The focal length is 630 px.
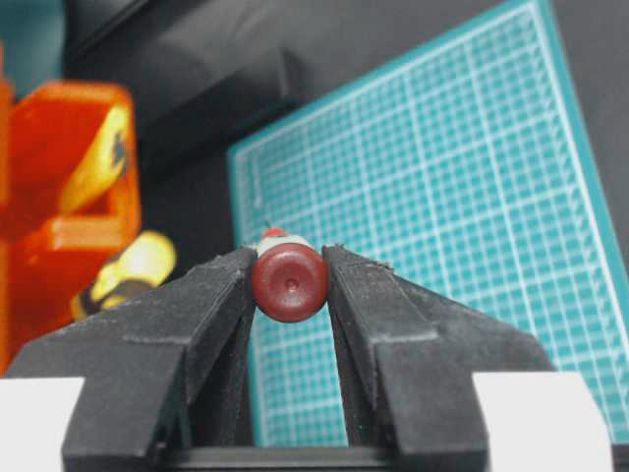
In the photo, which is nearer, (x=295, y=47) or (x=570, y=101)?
(x=570, y=101)

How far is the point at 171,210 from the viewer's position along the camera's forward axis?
24.90 inches

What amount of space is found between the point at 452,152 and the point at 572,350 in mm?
160

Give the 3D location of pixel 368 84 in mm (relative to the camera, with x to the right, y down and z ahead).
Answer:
(53, -121, 512)

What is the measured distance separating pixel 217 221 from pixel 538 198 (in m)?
0.29

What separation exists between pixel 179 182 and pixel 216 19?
0.17 metres

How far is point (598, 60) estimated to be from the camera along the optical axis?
401 mm

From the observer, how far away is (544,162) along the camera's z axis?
1.352 ft

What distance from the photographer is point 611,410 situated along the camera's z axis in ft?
1.18

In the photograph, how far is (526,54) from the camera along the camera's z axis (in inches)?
17.09

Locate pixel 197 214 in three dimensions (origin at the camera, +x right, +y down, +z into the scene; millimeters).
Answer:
(-103, -17, 608)

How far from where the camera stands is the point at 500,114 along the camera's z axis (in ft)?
1.44

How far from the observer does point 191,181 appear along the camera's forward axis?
622 millimetres

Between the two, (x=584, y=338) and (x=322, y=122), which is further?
(x=322, y=122)

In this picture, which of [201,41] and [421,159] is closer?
[421,159]

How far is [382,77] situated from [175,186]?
24.8cm

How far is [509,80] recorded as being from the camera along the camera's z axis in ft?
1.44

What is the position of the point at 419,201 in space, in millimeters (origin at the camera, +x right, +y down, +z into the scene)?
(86, -23, 466)

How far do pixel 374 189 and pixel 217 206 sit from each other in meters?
0.17

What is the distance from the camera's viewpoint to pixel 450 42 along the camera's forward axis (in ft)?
1.54

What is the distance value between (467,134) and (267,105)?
182 millimetres
